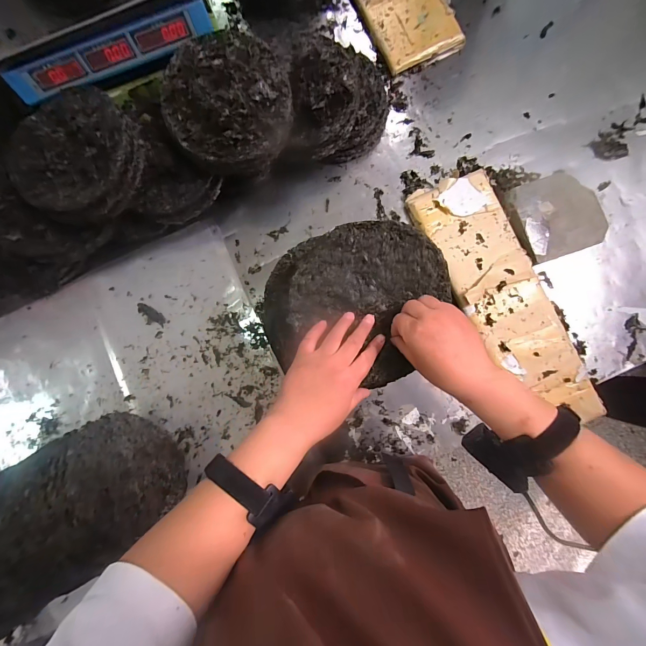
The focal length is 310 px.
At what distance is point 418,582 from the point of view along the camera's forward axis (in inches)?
7.72

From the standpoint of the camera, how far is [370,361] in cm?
36.8

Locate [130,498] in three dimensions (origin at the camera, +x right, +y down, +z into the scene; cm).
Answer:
(-27.1, 24.6, 43.9)

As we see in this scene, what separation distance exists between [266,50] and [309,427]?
1.807 ft

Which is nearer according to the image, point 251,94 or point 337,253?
point 337,253

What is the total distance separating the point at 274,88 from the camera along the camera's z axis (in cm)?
46.8

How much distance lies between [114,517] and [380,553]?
0.37 metres

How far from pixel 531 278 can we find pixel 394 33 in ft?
1.79

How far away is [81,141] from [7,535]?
529 millimetres

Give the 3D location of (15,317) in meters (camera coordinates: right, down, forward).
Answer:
(-0.586, -0.010, 0.597)

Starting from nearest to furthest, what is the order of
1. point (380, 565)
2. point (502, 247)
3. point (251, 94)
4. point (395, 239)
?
point (380, 565), point (395, 239), point (251, 94), point (502, 247)

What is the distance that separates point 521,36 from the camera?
0.63m

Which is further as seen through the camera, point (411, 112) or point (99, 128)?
point (411, 112)

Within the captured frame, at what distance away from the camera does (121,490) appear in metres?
0.43

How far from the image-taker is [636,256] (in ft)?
1.95

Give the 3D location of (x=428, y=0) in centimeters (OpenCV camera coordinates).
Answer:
(20.9, -64.1, 62.1)

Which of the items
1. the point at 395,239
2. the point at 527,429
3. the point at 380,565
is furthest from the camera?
the point at 395,239

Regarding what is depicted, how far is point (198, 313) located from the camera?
1.942 ft

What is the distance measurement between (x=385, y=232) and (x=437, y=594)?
0.33 m

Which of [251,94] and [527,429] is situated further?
[251,94]

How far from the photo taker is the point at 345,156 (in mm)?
602

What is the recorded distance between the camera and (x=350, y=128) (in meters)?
0.55

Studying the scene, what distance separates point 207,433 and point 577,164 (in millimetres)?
870
